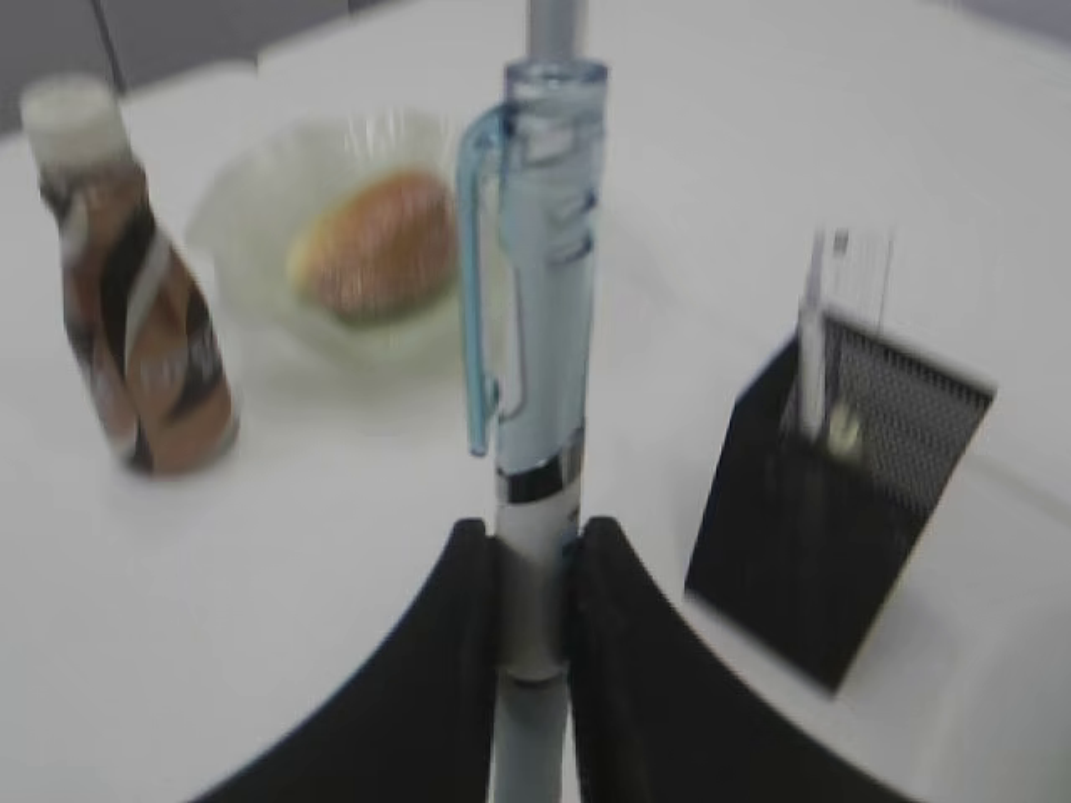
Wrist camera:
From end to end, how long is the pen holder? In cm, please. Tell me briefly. Approximately 12.9 centimeters.
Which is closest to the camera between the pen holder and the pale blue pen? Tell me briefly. The pale blue pen sits closer.
